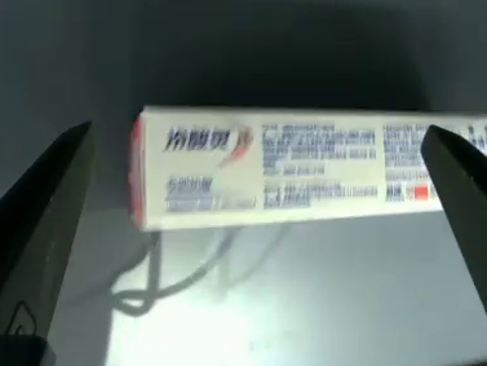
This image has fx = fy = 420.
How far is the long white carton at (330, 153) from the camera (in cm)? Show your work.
Physical size ~ 4.5 cm
Edge pixels: (330, 111), (330, 217)
Apparent size = 217 - 111 = 106 px
Depth = focal length * physical size / apparent size = 420 * 4.5 / 106 = 17.8 cm
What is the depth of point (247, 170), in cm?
16.9
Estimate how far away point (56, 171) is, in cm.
10.3
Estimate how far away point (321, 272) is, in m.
0.237
